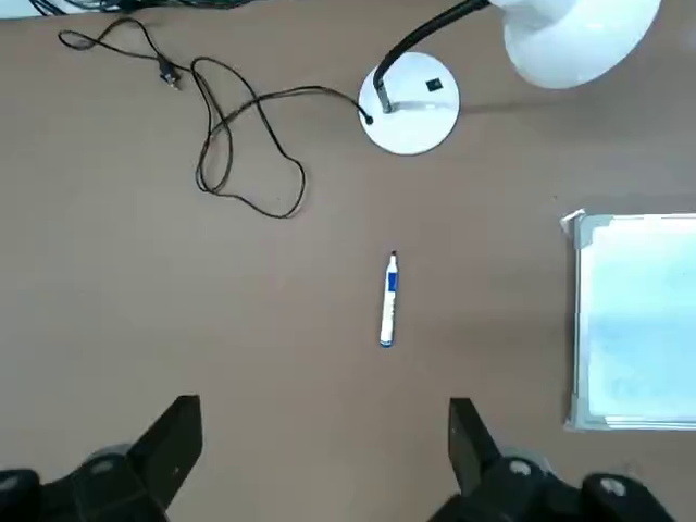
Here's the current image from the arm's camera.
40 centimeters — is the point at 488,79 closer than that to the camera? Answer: Nope
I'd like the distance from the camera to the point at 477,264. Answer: About 59.9 centimeters
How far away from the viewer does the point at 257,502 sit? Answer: About 64.3 centimeters
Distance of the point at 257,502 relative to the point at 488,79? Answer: About 71.1 centimeters
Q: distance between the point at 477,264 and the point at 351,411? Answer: About 28.3 centimeters
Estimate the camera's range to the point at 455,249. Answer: About 60.1 centimeters
